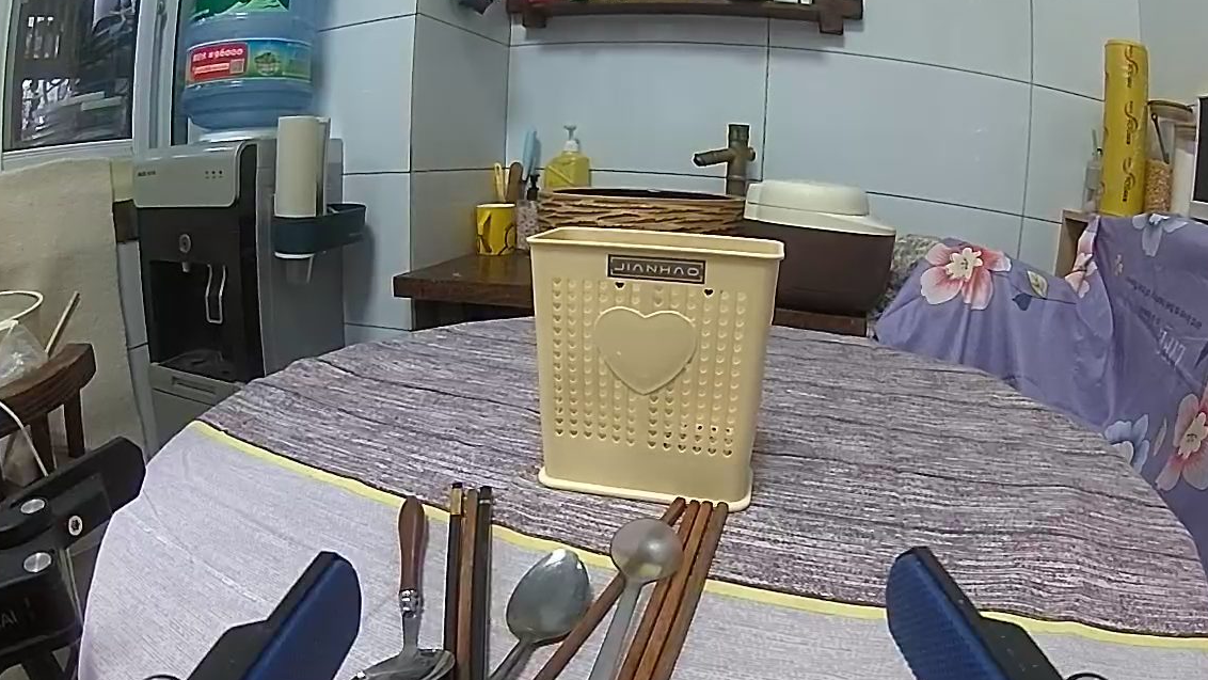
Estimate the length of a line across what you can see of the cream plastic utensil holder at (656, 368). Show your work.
Real size: about 12.9 cm
Edge pixels: (538, 351), (762, 376)
Size in pixels = sqrt((762 - 538)^2 + (376 - 351)^2) = 225 px
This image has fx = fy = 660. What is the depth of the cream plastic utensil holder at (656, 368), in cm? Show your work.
Depth = focal length * real size / size in pixels = 660 * 12.9 / 225 = 37.8 cm
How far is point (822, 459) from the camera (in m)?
0.453
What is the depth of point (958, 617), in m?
0.087
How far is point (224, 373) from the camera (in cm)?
101.4
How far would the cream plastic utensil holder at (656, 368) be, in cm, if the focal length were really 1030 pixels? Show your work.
Depth = focal length * real size / size in pixels = 1030 * 12.9 / 225 = 59.1 cm
